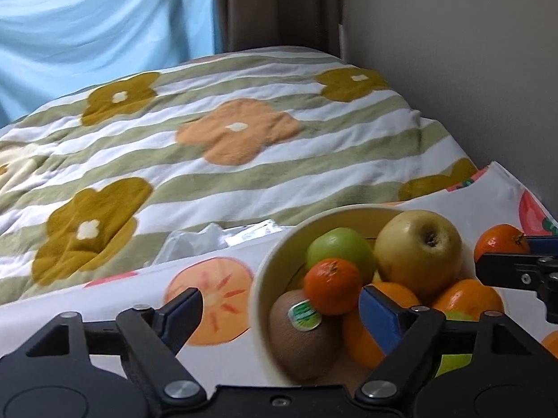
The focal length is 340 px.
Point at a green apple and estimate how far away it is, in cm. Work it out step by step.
Location: (340, 243)
Edge pixels: (310, 244), (374, 260)
Span in the image = √((374 − 310)² + (260 − 244)²) = 66 px
Real span ≈ 4.9 cm
Depth = focal length × real span / span in the image = 340 × 4.9 / 66 = 25.2 cm
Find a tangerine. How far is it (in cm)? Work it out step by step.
Location: (332, 283)
Edge pixels: (332, 258), (332, 315)
Span in the image = 315 − 258 = 57 px
Real span ≈ 3.6 cm
Depth = focal length × real span / span in the image = 340 × 3.6 / 57 = 21.5 cm
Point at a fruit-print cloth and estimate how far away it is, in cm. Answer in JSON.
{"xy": [220, 352], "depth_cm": 23.5}
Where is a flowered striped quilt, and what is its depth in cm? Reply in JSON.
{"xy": [76, 195], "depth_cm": 64.0}
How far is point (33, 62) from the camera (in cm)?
100.8
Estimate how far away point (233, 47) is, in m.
1.241
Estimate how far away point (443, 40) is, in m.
0.795
